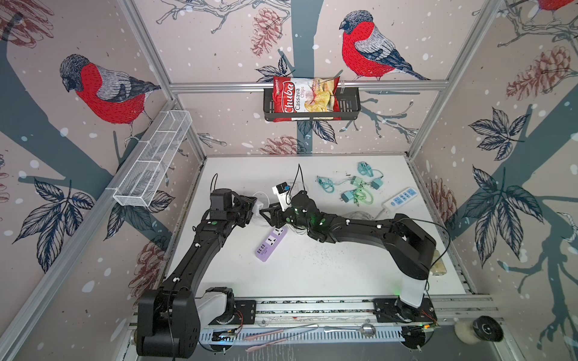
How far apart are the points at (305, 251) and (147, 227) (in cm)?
61.8
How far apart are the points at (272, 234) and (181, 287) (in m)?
0.498
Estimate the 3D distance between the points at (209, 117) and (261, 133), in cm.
27.1
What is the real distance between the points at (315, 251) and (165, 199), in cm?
68.1
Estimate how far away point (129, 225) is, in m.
0.751
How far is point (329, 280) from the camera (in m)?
0.837
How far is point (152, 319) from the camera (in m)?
0.398
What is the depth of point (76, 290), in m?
0.581
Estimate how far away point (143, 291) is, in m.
0.795
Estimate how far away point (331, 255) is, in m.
0.878
